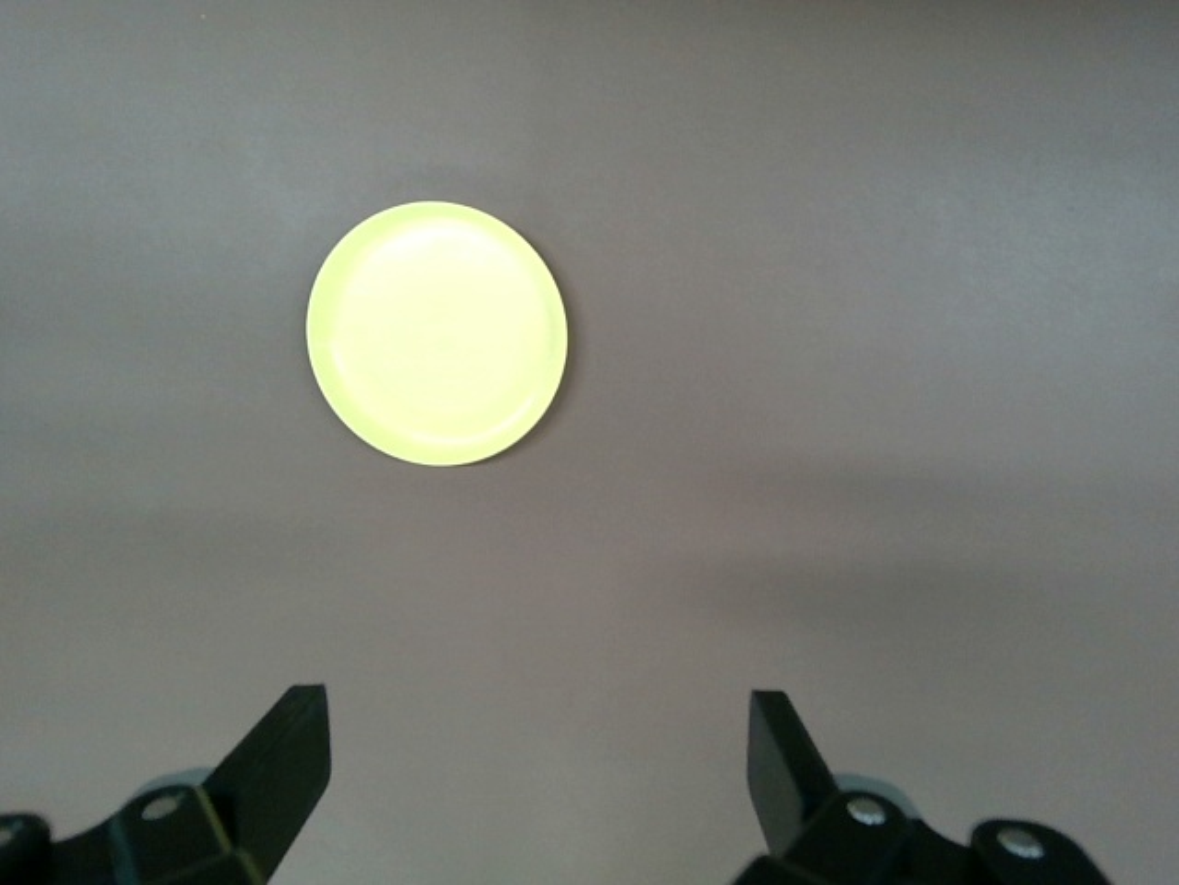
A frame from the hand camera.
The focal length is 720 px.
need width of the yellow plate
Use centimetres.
18.5 cm.
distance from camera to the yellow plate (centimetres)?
51.4 cm.
